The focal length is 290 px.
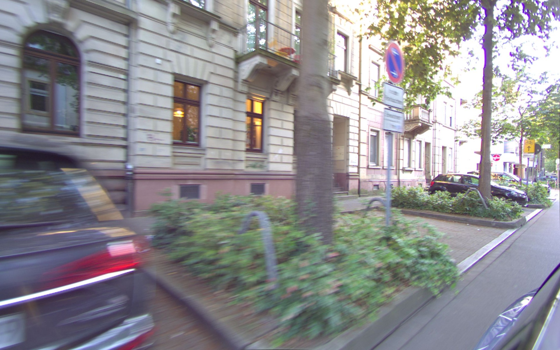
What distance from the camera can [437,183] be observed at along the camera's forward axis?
14425 mm

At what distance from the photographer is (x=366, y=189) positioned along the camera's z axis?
14.6 meters

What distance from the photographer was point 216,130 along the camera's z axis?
872 centimetres

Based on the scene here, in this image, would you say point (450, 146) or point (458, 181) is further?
point (450, 146)

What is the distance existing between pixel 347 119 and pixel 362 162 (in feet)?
7.26

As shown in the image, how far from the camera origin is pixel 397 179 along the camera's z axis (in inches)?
680

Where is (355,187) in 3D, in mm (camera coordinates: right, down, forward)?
(3837, 753, 13985)

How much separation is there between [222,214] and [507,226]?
7.98m

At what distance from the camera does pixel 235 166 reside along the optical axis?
9367 mm

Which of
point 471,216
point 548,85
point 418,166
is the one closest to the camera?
point 471,216

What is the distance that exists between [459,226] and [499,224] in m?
1.34

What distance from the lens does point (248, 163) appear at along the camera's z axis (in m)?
9.88

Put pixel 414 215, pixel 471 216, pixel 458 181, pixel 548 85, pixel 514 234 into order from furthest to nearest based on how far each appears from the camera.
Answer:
1. pixel 548 85
2. pixel 458 181
3. pixel 414 215
4. pixel 471 216
5. pixel 514 234

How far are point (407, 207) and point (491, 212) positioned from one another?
2.47 m

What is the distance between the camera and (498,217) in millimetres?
8559

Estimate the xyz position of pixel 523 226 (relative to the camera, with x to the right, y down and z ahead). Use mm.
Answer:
(7148, 1534, 8378)

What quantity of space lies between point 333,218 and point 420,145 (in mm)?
14532

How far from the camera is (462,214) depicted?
29.8ft

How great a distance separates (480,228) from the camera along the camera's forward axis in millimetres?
7800

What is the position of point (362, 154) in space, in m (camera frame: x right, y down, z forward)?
(4.30, -0.84, 14.38)

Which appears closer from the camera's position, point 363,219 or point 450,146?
point 363,219

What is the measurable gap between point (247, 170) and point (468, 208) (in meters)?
7.19

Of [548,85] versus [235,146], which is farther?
[548,85]
